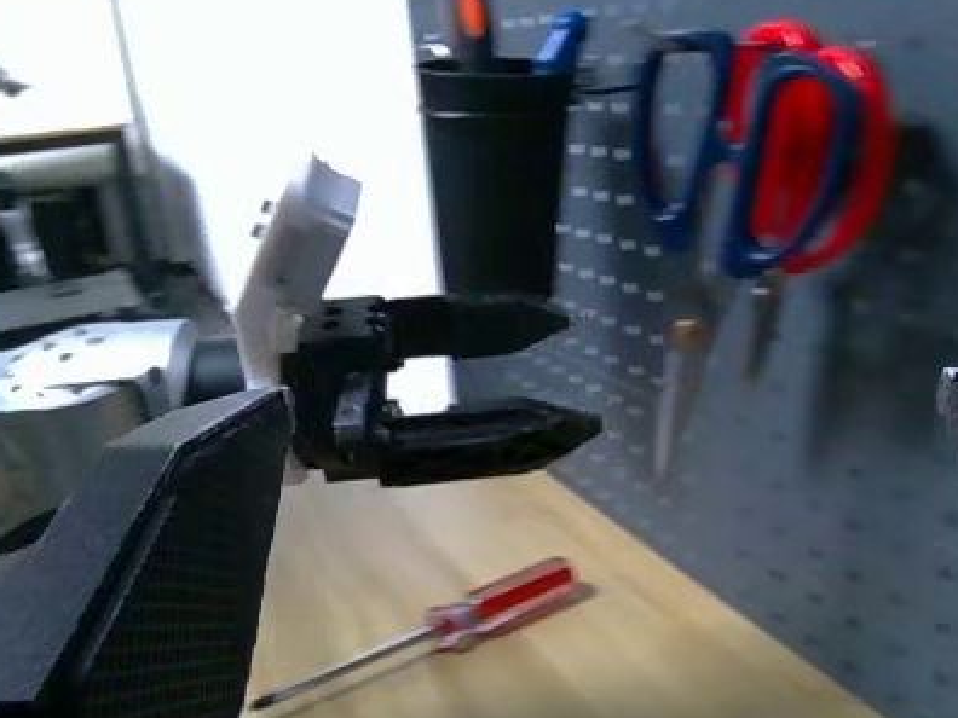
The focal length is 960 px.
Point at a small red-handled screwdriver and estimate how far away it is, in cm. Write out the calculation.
Position in the image: (543, 588)
Edge pixels: (258, 710), (574, 576)
Size in pixels = sqrt((574 - 258)**2 + (710 - 576)**2) = 343 px
Actual size ~ 18.1 cm
Distance from the camera = focal length * actual size / size in pixels = 960 * 18.1 / 343 = 50.7 cm
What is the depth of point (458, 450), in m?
0.37
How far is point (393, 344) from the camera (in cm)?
34.6
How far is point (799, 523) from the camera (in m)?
0.44
